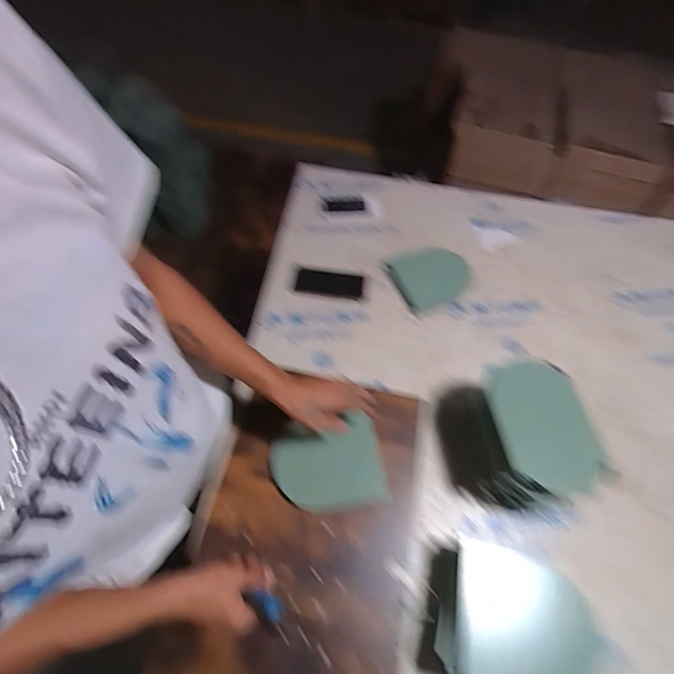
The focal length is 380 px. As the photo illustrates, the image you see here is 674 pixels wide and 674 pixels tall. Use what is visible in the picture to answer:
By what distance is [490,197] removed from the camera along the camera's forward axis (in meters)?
1.02

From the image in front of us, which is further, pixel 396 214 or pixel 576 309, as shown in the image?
pixel 396 214

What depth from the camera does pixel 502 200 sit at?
3.359ft

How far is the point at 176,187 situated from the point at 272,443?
129.2 cm

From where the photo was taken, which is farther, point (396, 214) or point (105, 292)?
point (396, 214)

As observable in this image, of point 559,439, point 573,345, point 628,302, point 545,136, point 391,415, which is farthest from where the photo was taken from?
point 545,136

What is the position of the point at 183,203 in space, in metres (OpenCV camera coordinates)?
(-0.620, -0.538, 1.554)

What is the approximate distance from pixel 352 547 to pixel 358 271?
54.8 cm

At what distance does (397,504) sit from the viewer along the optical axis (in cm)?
62.1

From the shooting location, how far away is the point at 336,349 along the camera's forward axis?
769 millimetres

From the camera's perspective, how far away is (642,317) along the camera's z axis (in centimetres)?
86.7

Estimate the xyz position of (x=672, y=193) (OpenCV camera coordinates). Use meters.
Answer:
(1.073, -0.460, 1.229)

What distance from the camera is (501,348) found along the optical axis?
79.1 centimetres

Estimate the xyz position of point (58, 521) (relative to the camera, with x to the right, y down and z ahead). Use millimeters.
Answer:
(-174, 115, 240)

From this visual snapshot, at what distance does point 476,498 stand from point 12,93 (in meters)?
0.72

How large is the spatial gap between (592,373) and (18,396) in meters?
0.89

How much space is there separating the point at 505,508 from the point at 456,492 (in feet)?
0.26

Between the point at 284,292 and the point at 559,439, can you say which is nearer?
the point at 559,439

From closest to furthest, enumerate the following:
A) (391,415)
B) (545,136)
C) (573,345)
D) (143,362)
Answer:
(143,362) → (391,415) → (573,345) → (545,136)

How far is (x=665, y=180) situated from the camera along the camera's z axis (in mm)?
1207

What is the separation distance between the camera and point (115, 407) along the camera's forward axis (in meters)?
0.27

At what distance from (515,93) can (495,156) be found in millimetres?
211

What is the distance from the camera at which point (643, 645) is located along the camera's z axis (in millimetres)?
543
